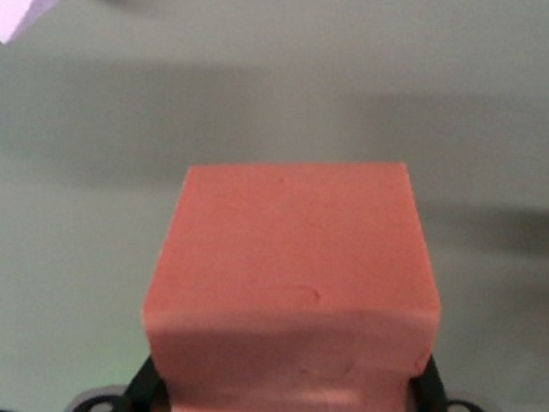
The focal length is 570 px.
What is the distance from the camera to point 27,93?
10.36 inches

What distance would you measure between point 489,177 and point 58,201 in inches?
8.57

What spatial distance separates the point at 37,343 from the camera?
1.219 feet

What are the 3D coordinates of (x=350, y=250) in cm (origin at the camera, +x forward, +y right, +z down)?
(13.4, 1.8, 1.0)

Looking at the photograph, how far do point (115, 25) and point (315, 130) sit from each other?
98mm

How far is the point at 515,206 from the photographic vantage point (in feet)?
0.94

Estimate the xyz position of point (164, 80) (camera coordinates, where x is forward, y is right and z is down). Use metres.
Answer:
(0.255, -0.048, -0.056)

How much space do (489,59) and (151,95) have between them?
151mm

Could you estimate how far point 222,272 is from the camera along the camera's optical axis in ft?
0.43

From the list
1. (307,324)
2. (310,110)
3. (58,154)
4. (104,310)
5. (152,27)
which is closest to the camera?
(307,324)

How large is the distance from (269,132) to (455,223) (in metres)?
0.11

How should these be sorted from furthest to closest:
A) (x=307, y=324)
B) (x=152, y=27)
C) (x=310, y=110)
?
1. (x=310, y=110)
2. (x=152, y=27)
3. (x=307, y=324)

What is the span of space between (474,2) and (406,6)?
0.03 meters

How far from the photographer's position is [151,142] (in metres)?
0.28

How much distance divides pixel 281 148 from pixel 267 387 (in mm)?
156

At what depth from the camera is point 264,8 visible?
0.23 metres

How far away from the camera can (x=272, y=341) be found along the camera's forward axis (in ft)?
0.41

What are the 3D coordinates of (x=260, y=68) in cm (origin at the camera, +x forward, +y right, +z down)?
(24.8, -0.6, -6.0)

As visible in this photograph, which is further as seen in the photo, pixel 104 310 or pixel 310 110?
pixel 104 310

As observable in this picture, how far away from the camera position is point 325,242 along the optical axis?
0.447 feet

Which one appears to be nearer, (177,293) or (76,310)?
(177,293)

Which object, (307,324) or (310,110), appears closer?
(307,324)

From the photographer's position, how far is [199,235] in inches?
5.56
